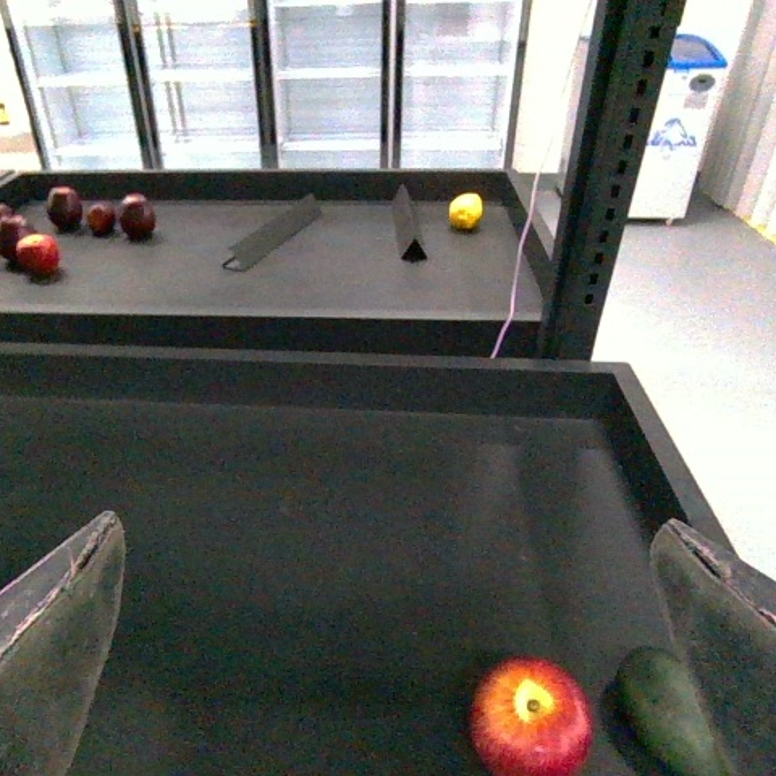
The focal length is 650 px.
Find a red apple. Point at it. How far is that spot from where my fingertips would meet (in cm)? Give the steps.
Where the fingertips would meet: pixel (385, 540), depth ≈ 10.0 cm
Red apple: pixel (531, 710), depth ≈ 42.3 cm
Forward = object depth - fingertip depth = 42.3 - 10.0 = 32.3 cm
Right of the fingertips ≈ 12.2 cm
Down from the fingertips ≈ 18.6 cm
Total distance = sqrt(forward^2 + right^2 + down^2) = sqrt(32.3^2 + 12.2^2 + 18.6^2) = 39.2 cm
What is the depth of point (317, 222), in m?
1.362
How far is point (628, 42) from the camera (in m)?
0.599
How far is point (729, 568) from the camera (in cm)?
8.4
